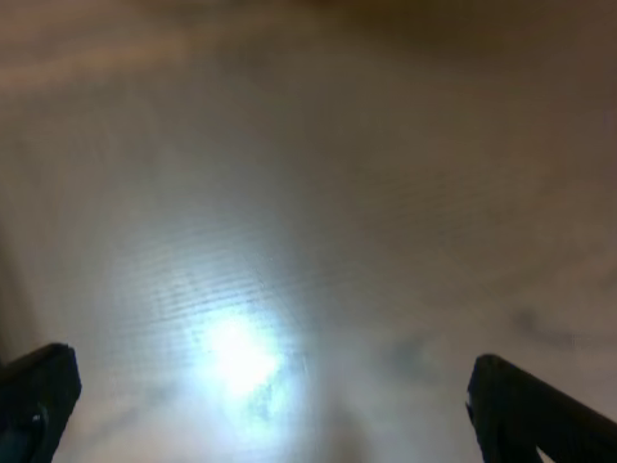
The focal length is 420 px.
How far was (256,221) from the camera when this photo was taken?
0.755 feet

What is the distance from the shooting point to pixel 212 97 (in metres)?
0.210

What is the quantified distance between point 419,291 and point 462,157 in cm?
7.9

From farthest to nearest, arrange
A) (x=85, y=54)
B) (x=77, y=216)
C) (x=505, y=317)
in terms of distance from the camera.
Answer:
(x=505, y=317), (x=77, y=216), (x=85, y=54)

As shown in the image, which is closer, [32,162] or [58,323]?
[32,162]

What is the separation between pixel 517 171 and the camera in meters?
0.234

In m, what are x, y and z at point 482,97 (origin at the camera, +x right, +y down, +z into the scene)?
(0.089, -0.069, 0.222)

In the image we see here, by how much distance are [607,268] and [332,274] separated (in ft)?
0.518

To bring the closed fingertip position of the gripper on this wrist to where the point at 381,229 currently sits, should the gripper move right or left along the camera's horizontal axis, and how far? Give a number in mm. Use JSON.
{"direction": "right", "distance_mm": 49}

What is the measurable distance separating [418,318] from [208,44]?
0.191 m

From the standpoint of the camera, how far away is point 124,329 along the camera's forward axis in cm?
24.2

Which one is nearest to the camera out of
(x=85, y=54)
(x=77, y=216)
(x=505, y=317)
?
(x=85, y=54)

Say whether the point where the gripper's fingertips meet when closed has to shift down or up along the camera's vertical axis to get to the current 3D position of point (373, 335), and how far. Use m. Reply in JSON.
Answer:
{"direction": "down", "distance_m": 0.028}

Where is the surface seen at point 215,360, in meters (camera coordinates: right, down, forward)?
(-0.057, 0.079, 0.252)

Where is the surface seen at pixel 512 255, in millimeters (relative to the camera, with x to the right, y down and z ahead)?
(115, 13, 248)

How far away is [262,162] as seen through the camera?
222 millimetres

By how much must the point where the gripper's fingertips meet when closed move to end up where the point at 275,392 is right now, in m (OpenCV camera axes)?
(-0.012, 0.067, 0.167)

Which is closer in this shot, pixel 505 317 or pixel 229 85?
pixel 229 85

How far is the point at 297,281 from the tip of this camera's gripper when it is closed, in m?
0.148

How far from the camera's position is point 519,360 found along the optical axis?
0.267 m

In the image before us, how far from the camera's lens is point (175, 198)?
223 millimetres

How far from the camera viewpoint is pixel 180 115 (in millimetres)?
211

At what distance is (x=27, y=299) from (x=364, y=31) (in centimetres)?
23.9

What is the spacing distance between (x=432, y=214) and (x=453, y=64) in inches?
3.04

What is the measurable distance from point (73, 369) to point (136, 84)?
0.521 feet

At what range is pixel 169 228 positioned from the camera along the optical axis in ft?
0.745

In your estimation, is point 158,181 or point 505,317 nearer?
point 158,181
